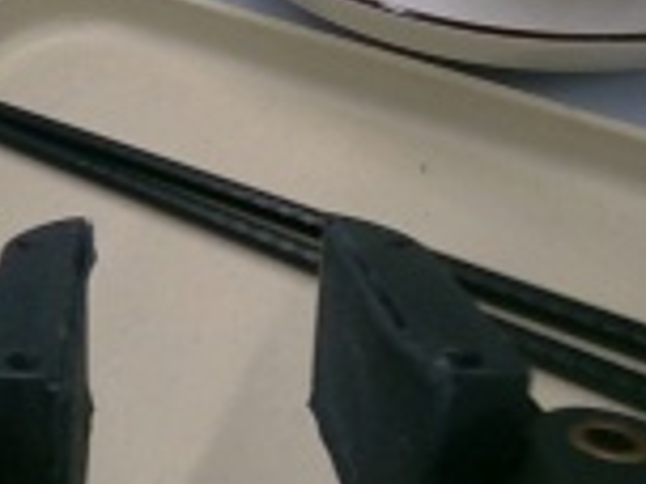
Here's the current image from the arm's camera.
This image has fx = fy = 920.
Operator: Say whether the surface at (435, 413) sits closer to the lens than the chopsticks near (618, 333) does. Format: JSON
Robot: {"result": true}
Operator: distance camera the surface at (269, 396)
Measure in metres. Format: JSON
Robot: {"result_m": 0.164}
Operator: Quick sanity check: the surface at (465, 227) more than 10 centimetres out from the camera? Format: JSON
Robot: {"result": true}
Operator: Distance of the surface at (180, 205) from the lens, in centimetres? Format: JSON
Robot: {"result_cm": 18.3}
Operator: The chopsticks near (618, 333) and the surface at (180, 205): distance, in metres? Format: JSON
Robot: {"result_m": 0.082}
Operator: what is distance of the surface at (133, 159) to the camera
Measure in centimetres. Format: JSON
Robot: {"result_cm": 18.8}
